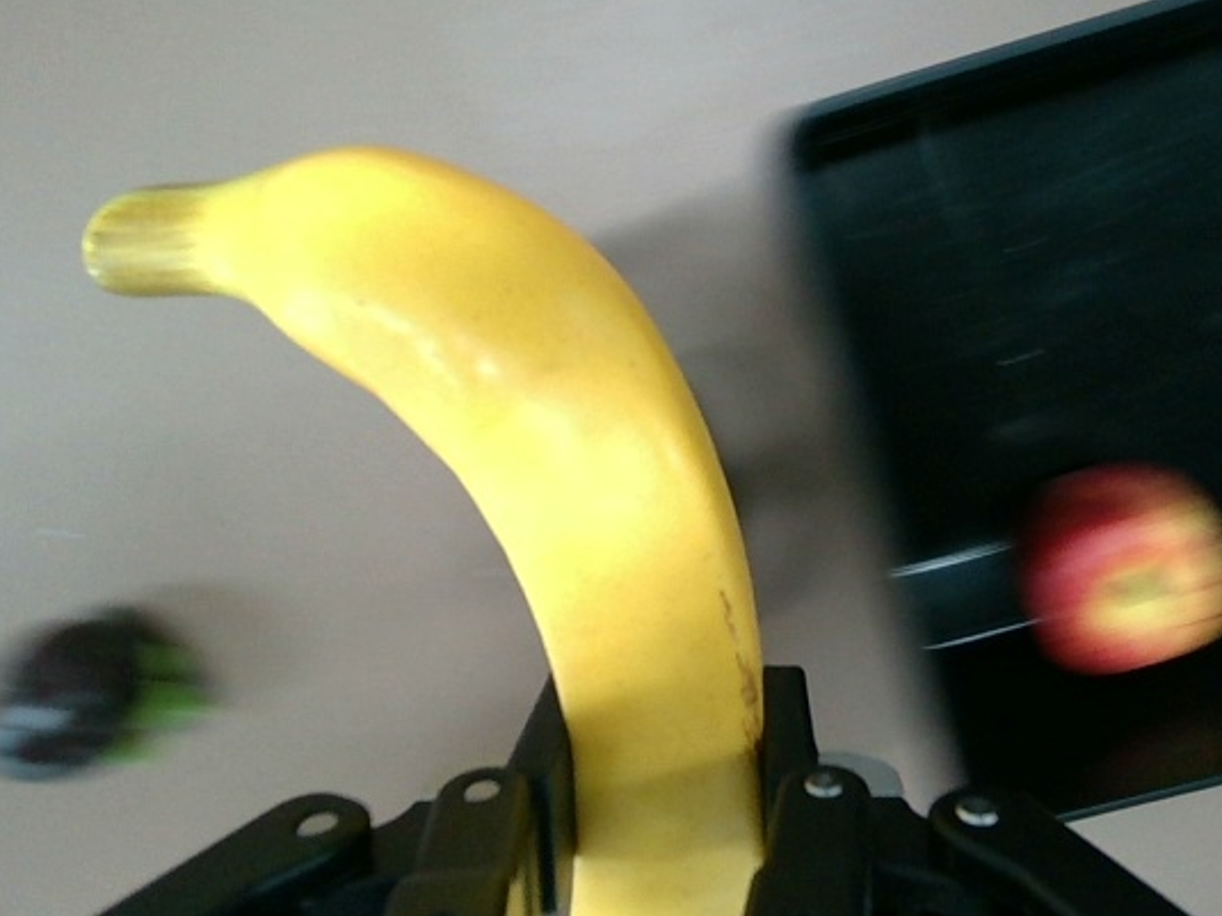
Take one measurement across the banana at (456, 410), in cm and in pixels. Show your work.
True size ~ 12.4 cm
Endpoints: (274, 167), (759, 814)
Size in the image = sqrt((759 - 274)**2 + (814 - 167)**2) = 809 px
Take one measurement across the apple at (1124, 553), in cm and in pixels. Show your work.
True size ~ 7.4 cm
Endpoints: (1102, 464), (1152, 663)
Size in the image = sqrt((1152 - 1102)**2 + (663 - 464)**2) = 205 px
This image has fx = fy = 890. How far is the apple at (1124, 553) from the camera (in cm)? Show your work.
Depth = focal length * true size / size in the image = 890 * 7.4 / 205 = 32.1 cm
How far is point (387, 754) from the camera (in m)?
0.40
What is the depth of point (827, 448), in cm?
36.5
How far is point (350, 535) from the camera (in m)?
0.38
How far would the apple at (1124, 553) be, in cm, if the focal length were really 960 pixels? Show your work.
Depth = focal length * true size / size in the image = 960 * 7.4 / 205 = 34.7 cm
